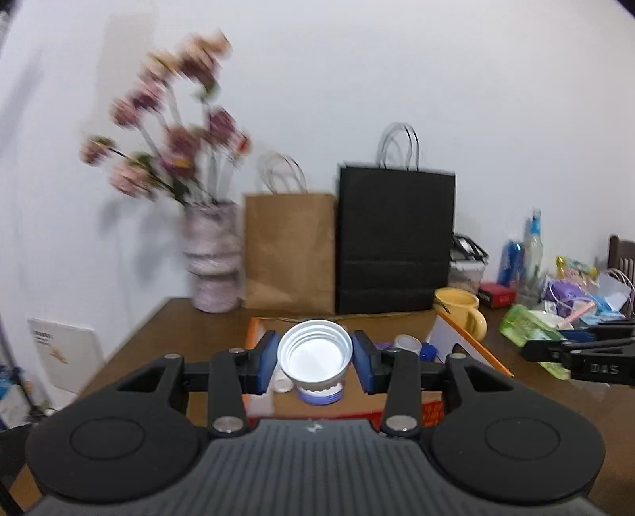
What's the depth of the white screw lid at pixel (315, 353) in this frame, in meters? Tell me briefly.

Depth: 0.144 m.

The open cardboard box at pixel (468, 341) is how far from the camera, in meters? Tell me briefly.

Somewhere near 0.412 m.

Which is at a greater distance from the camera, the spot at (310, 401) or the spot at (416, 244)? Answer in a sentence.

The spot at (416, 244) is deeper.

What's the depth to the spot at (430, 176), in meters? Tell me briefly.

Close to 0.583 m.

Give an estimate of the distance between the spot at (468, 252) and the open cardboard box at pixel (468, 341). Answer in meters. Answer in a sentence.

It comes to 0.305 m.

Estimate the true distance between the white screw lid at pixel (315, 353) and the spot at (349, 48). Answer in meters. Tell me briefly.

approx 0.742 m

